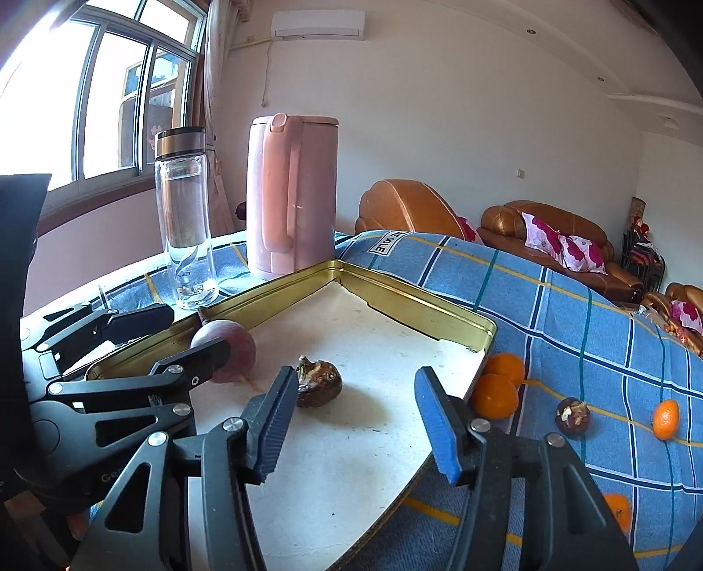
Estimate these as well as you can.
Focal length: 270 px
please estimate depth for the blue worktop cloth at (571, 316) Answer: 25.8 centimetres
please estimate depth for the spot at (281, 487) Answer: 12.6 centimetres
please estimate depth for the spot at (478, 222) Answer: 241.4 centimetres
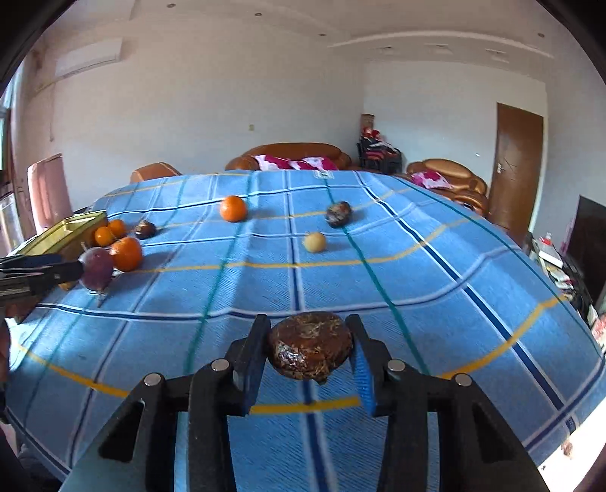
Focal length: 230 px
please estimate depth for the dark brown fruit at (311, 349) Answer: 8.9 centimetres
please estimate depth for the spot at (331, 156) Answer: 326.2 centimetres
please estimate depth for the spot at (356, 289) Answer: 21.1 centimetres
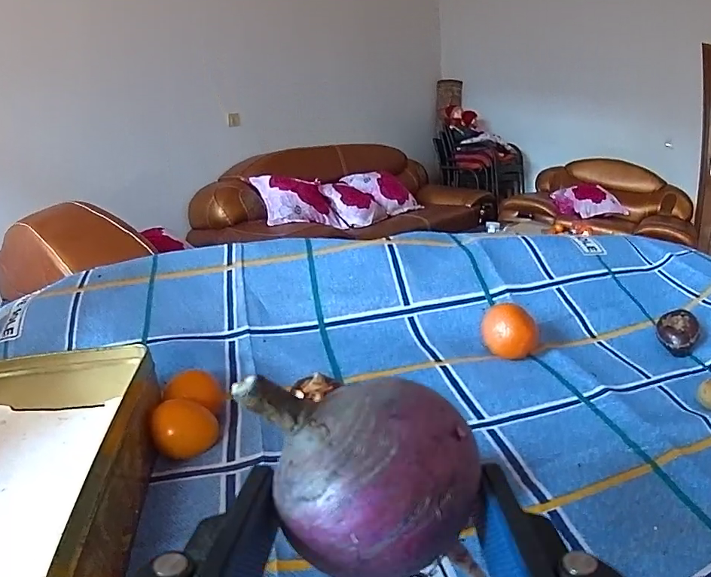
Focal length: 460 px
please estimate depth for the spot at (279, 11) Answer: 283.9 centimetres
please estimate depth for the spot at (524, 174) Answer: 412.2 centimetres
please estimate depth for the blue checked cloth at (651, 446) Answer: 22.6 centimetres
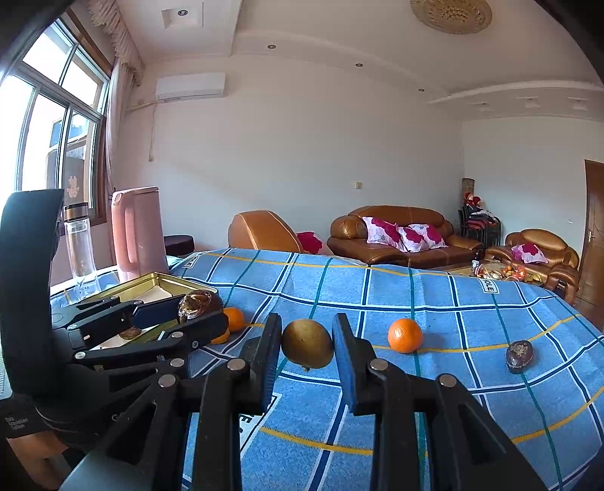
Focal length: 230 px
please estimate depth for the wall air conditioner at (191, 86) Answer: 174.7 centimetres
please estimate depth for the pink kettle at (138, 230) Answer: 40.1 centimetres
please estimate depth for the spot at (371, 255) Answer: 208.9 centimetres
